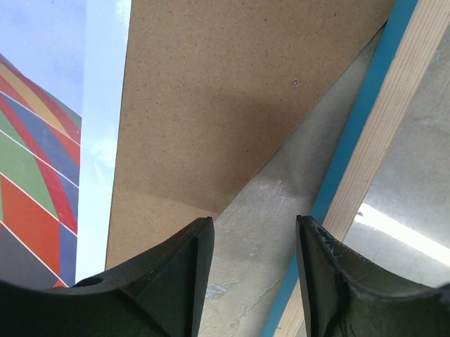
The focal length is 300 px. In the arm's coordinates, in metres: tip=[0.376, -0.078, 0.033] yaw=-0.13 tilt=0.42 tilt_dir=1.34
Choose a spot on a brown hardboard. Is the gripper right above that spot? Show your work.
Brown hardboard: pixel (215, 105)
Spot straight below the gripper: (255, 203)
Gap right in the image: about -0.017 m
Gap up in the image: about 0.054 m
Image right, in the arm's axes = (cos(yaw), sin(yaw)) = (cos(-0.13), sin(-0.13)) = (0.992, -0.130)
Image up, in the arm's axes = (-sin(yaw), cos(yaw)) = (0.130, 0.992)
Move = gap right * image right + gap up * image up = -0.017 * (0.992, -0.130) + 0.054 * (0.130, 0.992) = (-0.010, 0.056) m
New position = tip + move = (0.376, -0.078) + (-0.010, 0.056) = (0.366, -0.022) m
Distance to move = sqrt((-0.010)^2 + 0.056^2) = 0.057 m
Lined up (within 0.02 m)? 0.057 >= 0.02, so no
